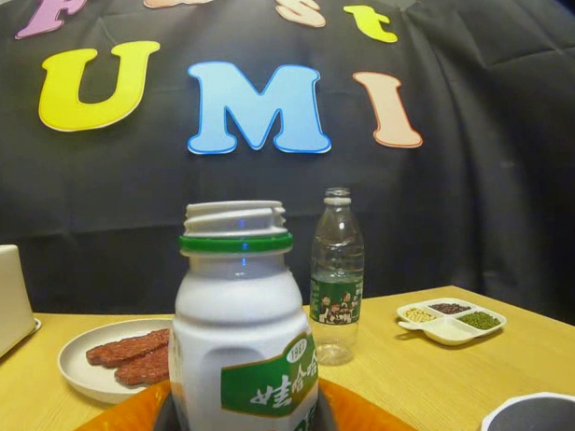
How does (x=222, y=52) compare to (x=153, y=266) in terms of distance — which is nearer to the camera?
(x=153, y=266)

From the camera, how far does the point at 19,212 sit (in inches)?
18.40

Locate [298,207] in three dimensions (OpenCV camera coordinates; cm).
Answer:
(2.5, -2.1, 69.2)

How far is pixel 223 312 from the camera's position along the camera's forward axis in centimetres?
8.6

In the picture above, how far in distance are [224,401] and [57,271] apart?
60.8cm

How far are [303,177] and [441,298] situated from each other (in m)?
0.42

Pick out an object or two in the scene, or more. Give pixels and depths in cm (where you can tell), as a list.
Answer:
- orange mat (111, 427): 6.6 cm
- white bottle (242, 362): 8.1 cm
- white plate (106, 367): 22.2 cm
- small divided dish (451, 321): 37.9 cm
- clear plastic water bottle (337, 278)

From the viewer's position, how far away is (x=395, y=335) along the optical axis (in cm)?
36.9

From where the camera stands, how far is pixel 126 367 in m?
0.22

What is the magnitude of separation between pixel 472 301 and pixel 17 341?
76.2 cm

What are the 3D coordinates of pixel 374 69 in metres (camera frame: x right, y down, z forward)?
(0.288, -0.543, 0.849)

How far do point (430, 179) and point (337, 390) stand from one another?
872 mm

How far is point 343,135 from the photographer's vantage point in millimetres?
766

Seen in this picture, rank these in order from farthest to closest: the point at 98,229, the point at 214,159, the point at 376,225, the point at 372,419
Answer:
the point at 376,225 > the point at 214,159 > the point at 98,229 > the point at 372,419

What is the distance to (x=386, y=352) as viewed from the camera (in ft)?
1.05

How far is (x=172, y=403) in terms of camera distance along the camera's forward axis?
0.09m

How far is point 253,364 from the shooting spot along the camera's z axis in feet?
0.27

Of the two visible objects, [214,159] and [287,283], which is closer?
[287,283]
